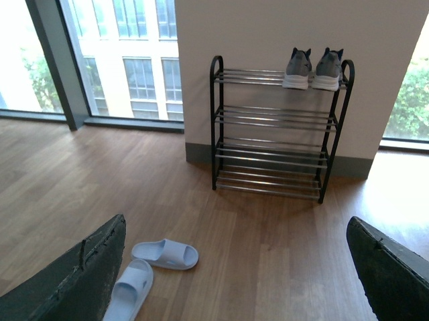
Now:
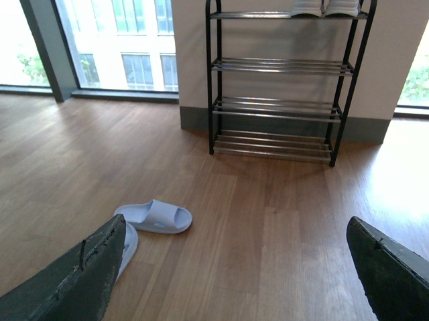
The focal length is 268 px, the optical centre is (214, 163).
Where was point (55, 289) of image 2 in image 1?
on the gripper
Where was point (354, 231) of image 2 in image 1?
on the gripper
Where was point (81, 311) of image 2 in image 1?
on the gripper
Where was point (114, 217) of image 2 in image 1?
on the gripper
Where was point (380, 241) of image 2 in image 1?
on the gripper
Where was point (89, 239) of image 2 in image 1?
on the gripper
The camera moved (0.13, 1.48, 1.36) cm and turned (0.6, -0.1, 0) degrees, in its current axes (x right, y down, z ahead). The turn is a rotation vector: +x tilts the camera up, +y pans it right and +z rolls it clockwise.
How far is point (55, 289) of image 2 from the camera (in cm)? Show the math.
Same point in image 1: it moves with the camera, so can't triangulate
Depth by eye: about 6.2 cm
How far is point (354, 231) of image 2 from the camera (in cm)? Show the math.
Same point in image 1: it moves with the camera, so can't triangulate
Depth by eye: about 9.5 cm
